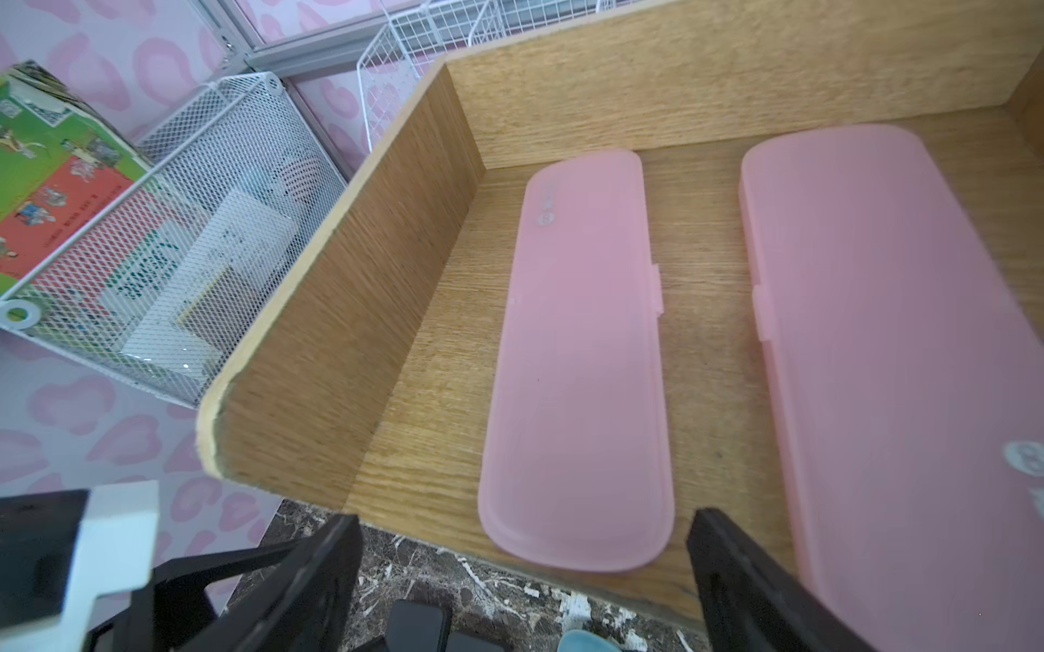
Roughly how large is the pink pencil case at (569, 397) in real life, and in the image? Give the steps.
Actual size ≈ 21.6 cm
Edge pixels: (556, 163), (579, 569)
Size in the image = √((579 − 556)² + (569 − 163)²) = 407 px
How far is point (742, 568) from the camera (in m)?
0.072
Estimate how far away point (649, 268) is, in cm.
18.1
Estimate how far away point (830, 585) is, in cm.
10.7
